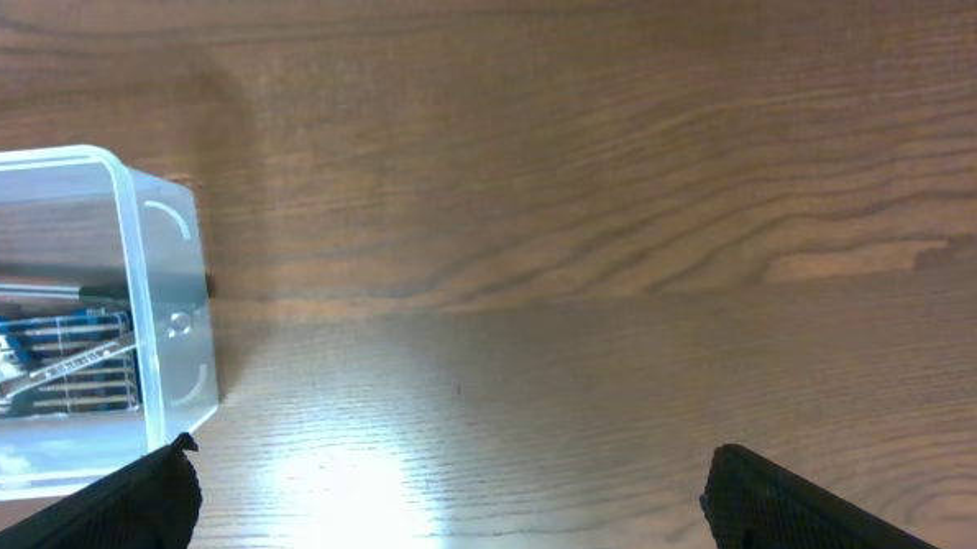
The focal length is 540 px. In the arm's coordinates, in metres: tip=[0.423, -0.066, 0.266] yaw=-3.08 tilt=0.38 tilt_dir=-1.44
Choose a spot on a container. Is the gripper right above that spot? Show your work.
Container: at (66, 219)
Going straight down, the gripper lands at: (459, 324)
Gap right in the image ≈ -0.279 m
Gap up in the image ≈ 0.071 m
Image right, in the arm's axes = (cos(yaw), sin(yaw)) = (cos(-3.08), sin(-3.08)) = (-0.998, -0.062)
Image up, in the arm's axes = (-sin(yaw), cos(yaw)) = (0.062, -0.998)
Move = gap right × image right + gap up × image up = -0.279 × (-0.998, -0.062) + 0.071 × (0.062, -0.998) = (0.283, -0.054) m
New position = tip + move = (0.423, -0.066) + (0.283, -0.054) = (0.706, -0.120) m
Distance to move = √(0.283² + (-0.054)²) = 0.288 m
Lined up (within 0.02 m)? 0.288 ≥ 0.02, so no
